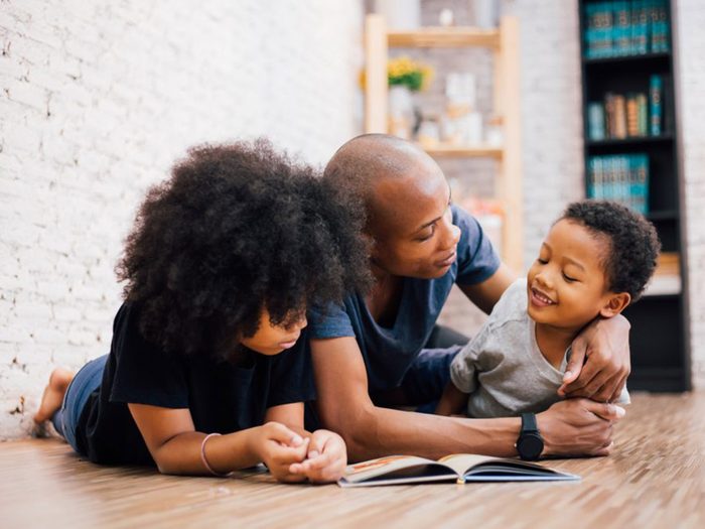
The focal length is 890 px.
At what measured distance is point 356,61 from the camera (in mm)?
6344

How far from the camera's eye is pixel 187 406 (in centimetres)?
186

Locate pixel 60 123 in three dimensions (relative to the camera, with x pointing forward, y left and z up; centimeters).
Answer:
(309, 102, 49)

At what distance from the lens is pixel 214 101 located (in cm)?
420

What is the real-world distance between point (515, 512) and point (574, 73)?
18.7ft

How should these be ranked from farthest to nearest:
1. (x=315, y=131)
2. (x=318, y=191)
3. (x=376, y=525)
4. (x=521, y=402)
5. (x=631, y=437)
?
1. (x=315, y=131)
2. (x=631, y=437)
3. (x=521, y=402)
4. (x=318, y=191)
5. (x=376, y=525)

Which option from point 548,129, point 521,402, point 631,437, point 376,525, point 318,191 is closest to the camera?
point 376,525

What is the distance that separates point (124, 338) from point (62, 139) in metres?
1.50

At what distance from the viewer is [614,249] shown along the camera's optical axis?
2.26 metres

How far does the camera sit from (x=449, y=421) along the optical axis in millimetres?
2061

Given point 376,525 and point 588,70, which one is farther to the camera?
point 588,70

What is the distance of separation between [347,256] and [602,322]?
0.78 meters

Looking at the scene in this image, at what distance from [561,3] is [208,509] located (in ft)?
19.7

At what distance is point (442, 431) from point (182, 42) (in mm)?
2547

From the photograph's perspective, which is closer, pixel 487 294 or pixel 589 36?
pixel 487 294

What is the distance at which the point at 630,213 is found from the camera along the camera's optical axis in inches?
92.0

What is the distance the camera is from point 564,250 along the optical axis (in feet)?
7.49

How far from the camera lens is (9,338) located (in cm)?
288

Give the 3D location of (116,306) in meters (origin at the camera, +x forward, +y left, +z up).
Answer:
(3.44, 0.92, -0.16)

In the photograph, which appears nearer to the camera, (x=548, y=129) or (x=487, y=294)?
(x=487, y=294)

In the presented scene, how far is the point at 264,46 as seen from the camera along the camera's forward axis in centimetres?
483

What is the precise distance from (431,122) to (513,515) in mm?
4765

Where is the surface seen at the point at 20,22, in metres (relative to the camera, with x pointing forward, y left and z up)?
(2.88, 1.08, 0.79)
